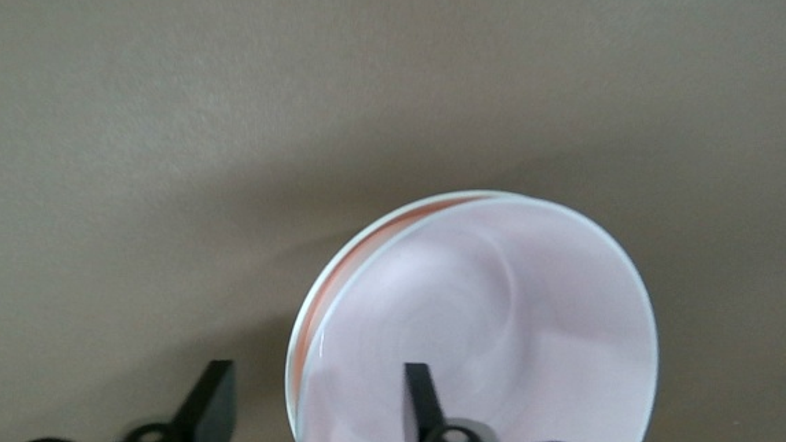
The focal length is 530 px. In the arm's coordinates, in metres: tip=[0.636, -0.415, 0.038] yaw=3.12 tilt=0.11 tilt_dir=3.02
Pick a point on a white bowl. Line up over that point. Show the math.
White bowl: at (295, 350)
Going straight down, the gripper lands at: (316, 368)
Gap right in the image ≈ -0.007 m
Gap up in the image ≈ 0.002 m
Image right, in the arm's axes = (cos(yaw), sin(yaw)) = (cos(3.12), sin(3.12)) = (-1.000, 0.022)
Image up, in the arm's axes = (-sin(yaw), cos(yaw)) = (-0.022, -1.000)
Move = gap right × image right + gap up × image up = -0.007 × (-1.000, 0.022) + 0.002 × (-0.022, -1.000) = (0.007, -0.002) m
Target = tip + move = (0.636, -0.415) + (0.007, -0.002) = (0.643, -0.417) m
Distance to move = √(0.007² + (-0.002)²) = 0.007 m
Lined up to begin with (within 0.02 m)? 0.007 < 0.02, so yes
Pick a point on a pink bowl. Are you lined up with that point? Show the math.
Pink bowl: at (512, 319)
Going straight down, the gripper lands at: (316, 368)
Gap right in the image ≈ 0.080 m
Gap up in the image ≈ 0.004 m
Image right, in the arm's axes = (cos(yaw), sin(yaw)) = (cos(3.12), sin(3.12)) = (-1.000, 0.022)
Image up, in the arm's axes = (-sin(yaw), cos(yaw)) = (-0.022, -1.000)
Move = gap right × image right + gap up × image up = 0.080 × (-1.000, 0.022) + 0.004 × (-0.022, -1.000) = (-0.080, -0.002) m
Target = tip + move = (0.636, -0.415) + (-0.080, -0.002) = (0.556, -0.417) m
Distance to move = √((-0.080)² + (-0.002)²) = 0.080 m
Lined up (within 0.02 m)? 0.080 ≥ 0.02, so no
